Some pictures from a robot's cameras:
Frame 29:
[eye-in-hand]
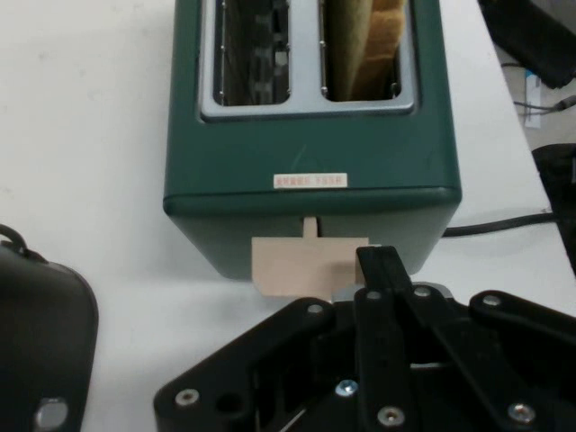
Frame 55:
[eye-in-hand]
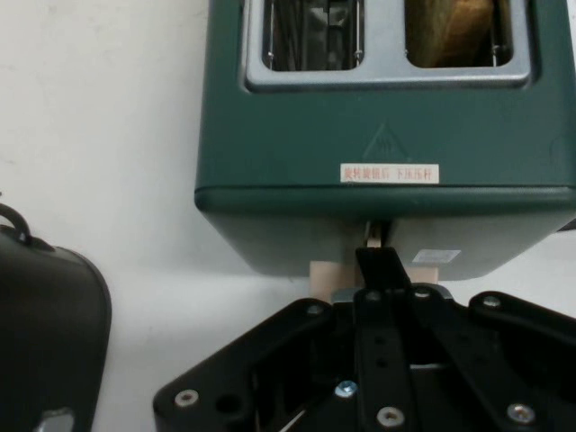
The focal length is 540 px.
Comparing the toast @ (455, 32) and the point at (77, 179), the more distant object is the point at (77, 179).
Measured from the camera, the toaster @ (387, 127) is 168mm away.
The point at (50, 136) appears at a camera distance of 377mm.
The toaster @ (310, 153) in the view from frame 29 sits 222mm from the camera.
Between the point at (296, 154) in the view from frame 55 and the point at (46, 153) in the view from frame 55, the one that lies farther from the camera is the point at (46, 153) in the view from frame 55.
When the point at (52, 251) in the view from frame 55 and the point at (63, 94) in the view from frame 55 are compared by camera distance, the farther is the point at (63, 94) in the view from frame 55.
